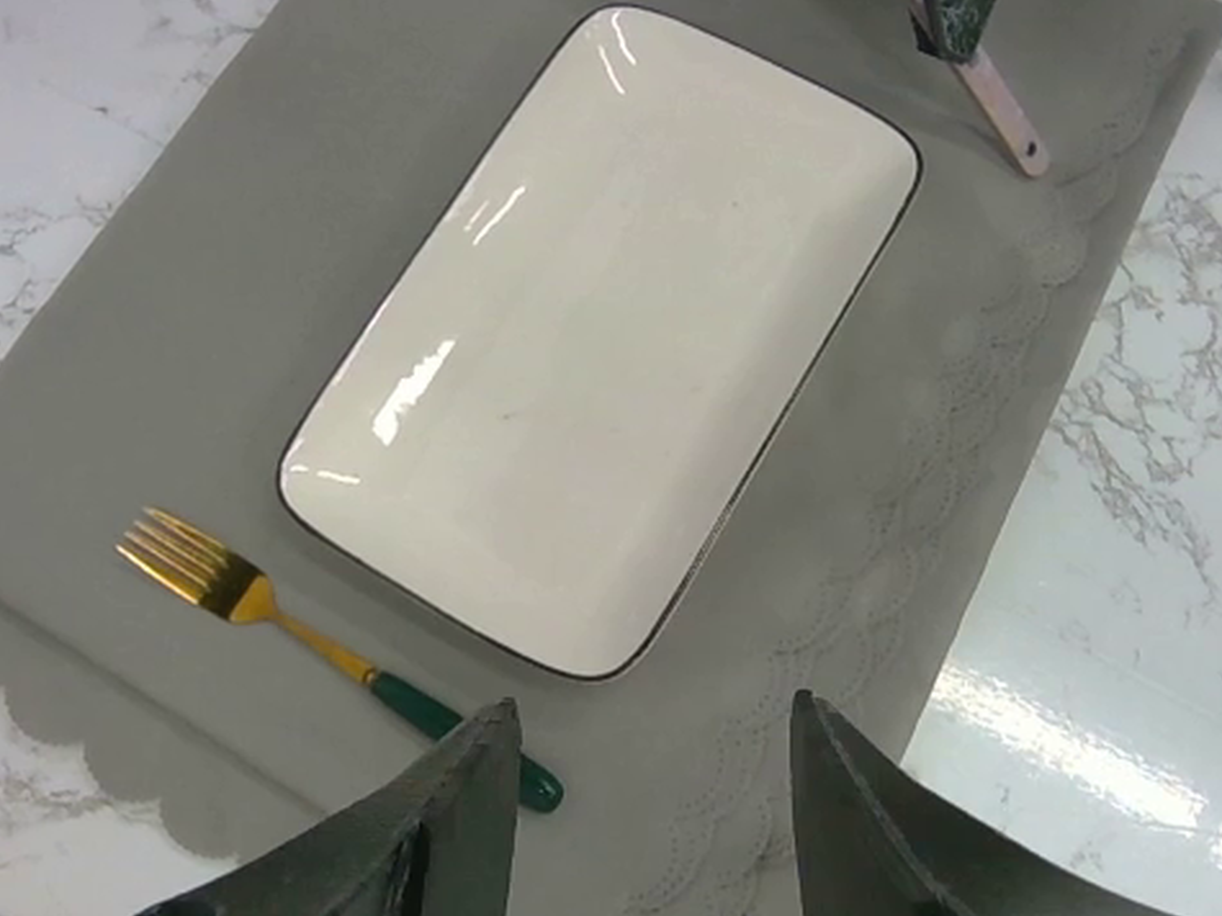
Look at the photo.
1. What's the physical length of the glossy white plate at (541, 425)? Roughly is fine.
Around 10 inches long.
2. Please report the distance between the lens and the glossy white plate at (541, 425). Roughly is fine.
Close to 15 inches.
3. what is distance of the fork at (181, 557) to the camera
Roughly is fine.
Roughly 15 inches.
